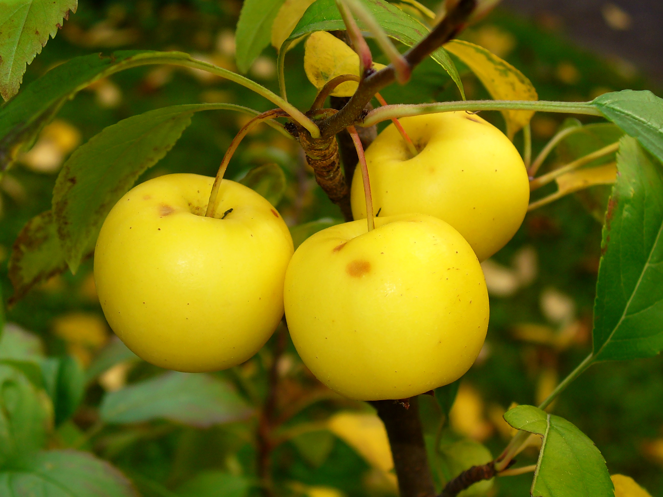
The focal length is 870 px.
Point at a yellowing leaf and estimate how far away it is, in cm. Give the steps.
Location: (497, 80)
Endpoints: (461, 40), (531, 118)
Span in the image = √((531 - 461)² + (118 - 40)²) = 105 px
True span ≈ 2.1 cm
Depth = focal length × true span / span in the image = 870 × 2.1 / 105 = 17.4 cm
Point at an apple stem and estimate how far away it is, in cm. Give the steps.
Location: (230, 154)
Endpoints: (205, 216), (272, 109)
Span in the image = √((272 - 205)² + (216 - 109)²) = 126 px
True span ≈ 2.2 cm
Depth = focal length × true span / span in the image = 870 × 2.2 / 126 = 15.2 cm
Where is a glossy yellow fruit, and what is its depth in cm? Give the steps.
Location: (387, 305)
Endpoints: (285, 309), (487, 303)
Span in the image = √((487 - 285)² + (309 - 303)²) = 202 px
True span ≈ 3.3 cm
Depth = focal length × true span / span in the image = 870 × 3.3 / 202 = 14.2 cm
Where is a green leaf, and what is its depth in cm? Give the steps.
Location: (114, 171)
Endpoints: (58, 226), (229, 103)
Span in the image = √((229 - 58)² + (226 - 103)²) = 211 px
True span ≈ 4.0 cm
Depth = focal length × true span / span in the image = 870 × 4.0 / 211 = 16.5 cm
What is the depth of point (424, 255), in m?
0.142
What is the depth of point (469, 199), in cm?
15.6
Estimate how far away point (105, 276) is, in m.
0.152
